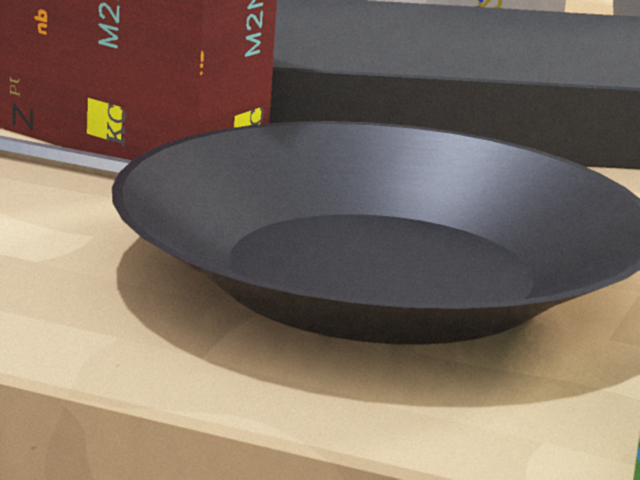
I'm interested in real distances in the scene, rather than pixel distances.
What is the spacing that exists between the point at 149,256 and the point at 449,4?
0.800 ft

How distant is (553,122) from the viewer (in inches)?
25.64

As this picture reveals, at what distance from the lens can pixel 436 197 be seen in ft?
1.932

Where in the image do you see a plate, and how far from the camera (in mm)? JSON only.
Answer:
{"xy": [382, 226], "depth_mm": 575}

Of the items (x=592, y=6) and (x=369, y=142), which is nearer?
(x=369, y=142)

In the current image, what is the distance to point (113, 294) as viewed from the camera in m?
0.521

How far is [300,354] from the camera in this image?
49.2 centimetres

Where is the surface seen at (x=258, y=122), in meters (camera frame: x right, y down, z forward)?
(-0.020, -0.038, 0.630)

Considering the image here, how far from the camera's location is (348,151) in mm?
599

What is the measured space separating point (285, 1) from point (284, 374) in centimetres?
28.0

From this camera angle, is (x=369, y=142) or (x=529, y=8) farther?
(x=529, y=8)

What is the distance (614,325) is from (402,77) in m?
0.151

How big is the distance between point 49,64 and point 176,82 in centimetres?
5.3

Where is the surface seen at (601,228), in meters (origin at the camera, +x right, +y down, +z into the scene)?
(0.081, -0.003, 0.551)

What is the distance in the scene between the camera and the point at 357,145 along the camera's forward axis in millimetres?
601

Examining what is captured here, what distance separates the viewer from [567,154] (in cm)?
65.6

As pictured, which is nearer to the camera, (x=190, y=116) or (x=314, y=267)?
(x=314, y=267)

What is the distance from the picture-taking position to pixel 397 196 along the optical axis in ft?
1.936
